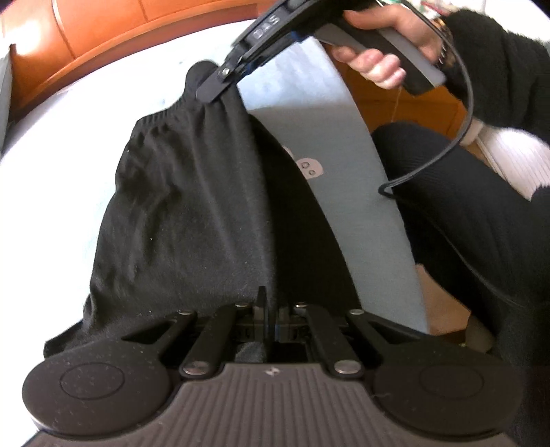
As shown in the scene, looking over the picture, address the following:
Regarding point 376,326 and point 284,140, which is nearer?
point 376,326

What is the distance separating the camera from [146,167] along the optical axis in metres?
0.226

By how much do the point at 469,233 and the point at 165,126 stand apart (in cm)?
35.3

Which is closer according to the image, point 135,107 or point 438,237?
point 438,237

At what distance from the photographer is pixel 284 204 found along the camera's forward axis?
19.8cm

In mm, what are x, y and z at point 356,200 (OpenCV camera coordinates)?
(69, -27, 204)

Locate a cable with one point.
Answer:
(471,102)

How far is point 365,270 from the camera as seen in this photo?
7.00 inches

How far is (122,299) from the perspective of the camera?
171mm

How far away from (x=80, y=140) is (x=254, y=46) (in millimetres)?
338

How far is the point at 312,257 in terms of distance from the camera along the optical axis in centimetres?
17.5

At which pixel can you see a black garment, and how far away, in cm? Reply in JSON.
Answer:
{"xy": [179, 206], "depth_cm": 20.1}

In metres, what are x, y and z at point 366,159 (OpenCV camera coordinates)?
(0.087, -0.068, 0.222)

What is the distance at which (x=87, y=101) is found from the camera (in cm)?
37.6

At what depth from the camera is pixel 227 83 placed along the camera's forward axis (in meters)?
0.187

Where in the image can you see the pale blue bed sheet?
(45,193)

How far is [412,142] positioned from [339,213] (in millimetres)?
143

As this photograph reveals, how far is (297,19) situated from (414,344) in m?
0.197

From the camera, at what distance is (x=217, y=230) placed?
0.615 ft

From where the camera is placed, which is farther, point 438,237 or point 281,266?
point 438,237
